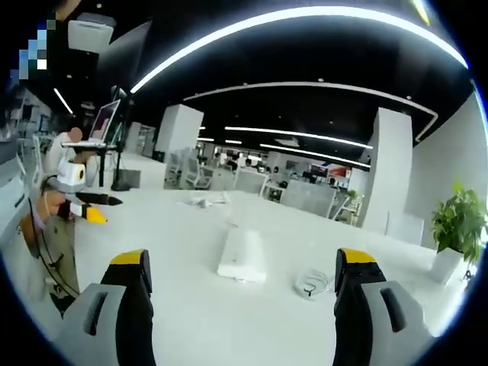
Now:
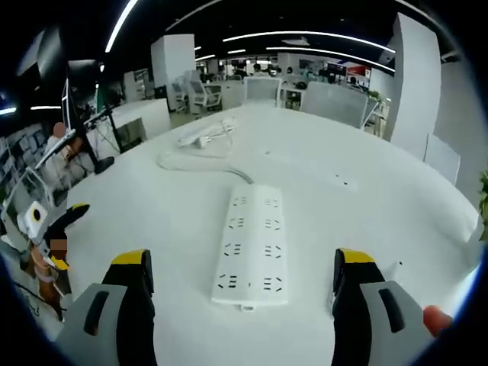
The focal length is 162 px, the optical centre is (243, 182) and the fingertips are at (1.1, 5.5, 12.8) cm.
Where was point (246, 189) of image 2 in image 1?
[240, 231]
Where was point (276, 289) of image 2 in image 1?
[260, 272]
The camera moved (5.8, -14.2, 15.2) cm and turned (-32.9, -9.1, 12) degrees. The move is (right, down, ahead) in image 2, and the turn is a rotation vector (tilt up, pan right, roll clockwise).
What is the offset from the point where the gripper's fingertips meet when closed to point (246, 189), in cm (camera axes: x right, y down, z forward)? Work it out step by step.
In image 1: (240, 231)
Lens distortion: small
With the camera's turn undone = (240, 231) rotated by (32.9, 9.1, -12) degrees = (267, 133)
Parallax in y = 133 - 189 = -56 px
Pixels from centre = 133 - 182 = -49 px
Depth = (focal length × move down - pixels from centre × move ahead) / parallax = (162 × (-14.2) - (-49) × 15.2) / (-56) = (-2300.4 - (-744.8)) / (-56) = -1555.6 / (-56) = 27.8 cm
Right of the camera = (x - centre x) × depth / focal length = (246 - 243) × 27.8 / 162 = 0.5 cm
Down from the camera = (y - centre y) × depth / focal length = (189 - 182) × 27.8 / 162 = 1.2 cm
Offset = (right, down, depth) - fingertips = (0.5, 1.2, 27.8) - (1.1, 5.5, 12.8) = (-0.6, -4.3, 15.0) cm
If I closed now, would that point be between the fingertips? no
